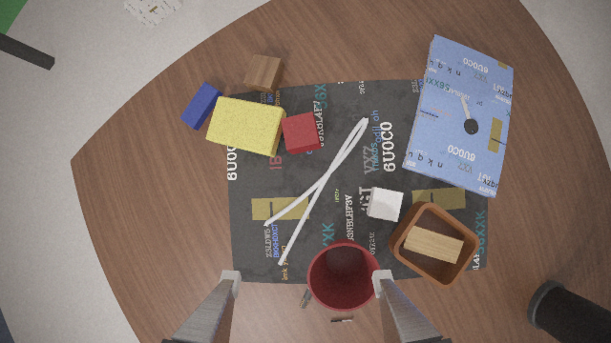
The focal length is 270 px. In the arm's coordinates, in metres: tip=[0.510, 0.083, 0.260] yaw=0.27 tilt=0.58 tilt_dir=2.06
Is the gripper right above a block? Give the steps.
Block: at (385, 204)
Spot straight below the gripper: (329, 224)
Offset right in the image ≈ 0.071 m
Offset up in the image ≈ 0.029 m
Image right, in the arm's axes = (cos(yaw), sin(yaw)) = (cos(0.27), sin(0.27)) = (0.964, 0.267)
Image up, in the arm's axes = (-sin(yaw), cos(yaw)) = (-0.267, 0.964)
Move = offset right * image right + offset up * image up = 0.071 * (0.964, 0.267) + 0.029 * (-0.267, 0.964) = (0.061, 0.047) m
New position = tip + move = (0.510, 0.083) + (0.061, 0.047) = (0.571, 0.130) m
Distance to move = sqrt(0.061^2 + 0.047^2) = 0.077 m
Lined up (within 0.02 m)? 0.077 >= 0.02, so no
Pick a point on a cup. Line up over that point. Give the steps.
Cup: at (343, 275)
Spot straight below the gripper: (329, 224)
Offset right in the image ≈ 0.021 m
Offset up in the image ≈ -0.072 m
Image right, in the arm's axes = (cos(yaw), sin(yaw)) = (cos(0.27), sin(0.27)) = (0.964, 0.267)
Image up, in the arm's axes = (-sin(yaw), cos(yaw)) = (-0.267, 0.964)
Move = offset right * image right + offset up * image up = 0.021 * (0.964, 0.267) + (-0.072) * (-0.267, 0.964) = (0.039, -0.064) m
New position = tip + move = (0.510, 0.083) + (0.039, -0.064) = (0.549, 0.019) m
Distance to move = sqrt(0.039^2 + (-0.064)^2) = 0.075 m
Lined up already (within 0.02 m)? 0.075 >= 0.02, so no
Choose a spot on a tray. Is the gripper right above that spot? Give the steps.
Tray: at (440, 226)
Spot straight below the gripper: (329, 224)
Offset right in the image ≈ 0.158 m
Offset up in the image ≈ -0.005 m
Image right, in the arm's axes = (cos(yaw), sin(yaw)) = (cos(0.27), sin(0.27)) = (0.964, 0.267)
Image up, in the arm's axes = (-sin(yaw), cos(yaw)) = (-0.267, 0.964)
Move = offset right * image right + offset up * image up = 0.158 * (0.964, 0.267) + (-0.005) * (-0.267, 0.964) = (0.154, 0.037) m
New position = tip + move = (0.510, 0.083) + (0.154, 0.037) = (0.664, 0.120) m
Distance to move = sqrt(0.154^2 + 0.037^2) = 0.158 m
Lined up (within 0.02 m)? 0.158 >= 0.02, so no
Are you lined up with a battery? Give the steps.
Battery: at (305, 299)
Spot straight below the gripper: (329, 224)
Offset right in the image ≈ -0.030 m
Offset up in the image ≈ -0.109 m
Image right, in the arm's axes = (cos(yaw), sin(yaw)) = (cos(0.27), sin(0.27)) = (0.964, 0.267)
Image up, in the arm's axes = (-sin(yaw), cos(yaw)) = (-0.267, 0.964)
Move = offset right * image right + offset up * image up = -0.030 * (0.964, 0.267) + (-0.109) * (-0.267, 0.964) = (0.000, -0.113) m
New position = tip + move = (0.510, 0.083) + (0.000, -0.113) = (0.510, -0.030) m
Distance to move = sqrt(0.000^2 + (-0.113)^2) = 0.113 m
Lined up (within 0.02 m)? 0.113 >= 0.02, so no
